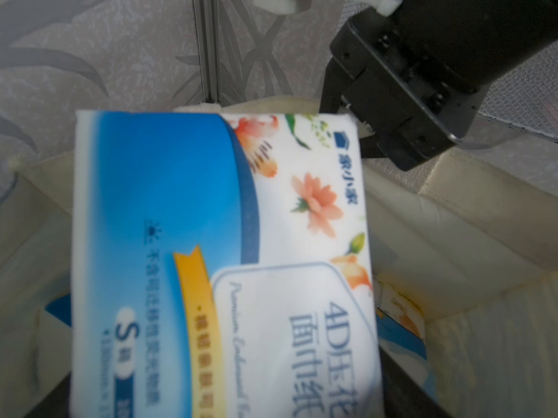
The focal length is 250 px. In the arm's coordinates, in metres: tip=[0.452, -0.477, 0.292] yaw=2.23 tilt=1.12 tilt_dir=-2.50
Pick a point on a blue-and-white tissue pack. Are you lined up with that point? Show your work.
Blue-and-white tissue pack: pixel (223, 259)
Going straight down, the gripper lands at: (243, 334)
Gap right in the picture ≈ -0.006 m
Gap up in the picture ≈ 0.006 m
Picture right, in the arm's axes = (cos(yaw), sin(yaw)) = (cos(2.23), sin(2.23)) = (-0.612, 0.790)
Picture up, in the arm's axes = (-sin(yaw), cos(yaw)) = (-0.790, -0.612)
Move = gap right · picture right + gap up · picture up = -0.006 · (-0.612, 0.790) + 0.006 · (-0.790, -0.612) = (-0.001, -0.008) m
Goal = tip + move = (0.452, -0.477) + (-0.001, -0.008) = (0.451, -0.485) m
Length of the move = √((-0.001)² + (-0.008)²) = 0.008 m
Lined up (within 0.02 m)? 0.008 < 0.02, so yes
